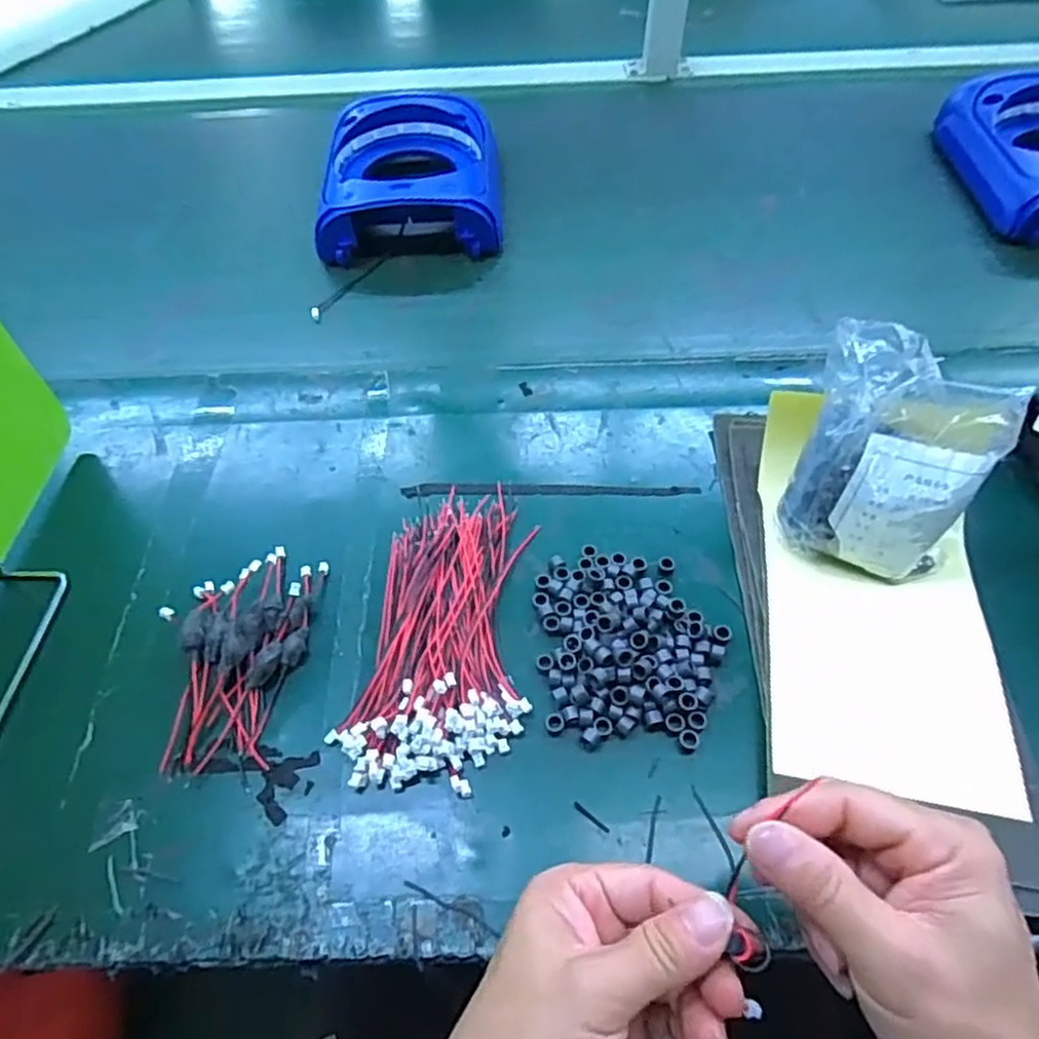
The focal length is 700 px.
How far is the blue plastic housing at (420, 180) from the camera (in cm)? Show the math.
Edge pixels: (321, 187), (502, 188)
True size ≈ 17.8 cm
Apparent size = sqrt((502 - 321)^2 + (188 - 187)^2) = 181 px
Distance from the camera = focal length * true size / apparent size = 700 * 17.8 / 181 = 68.8 cm
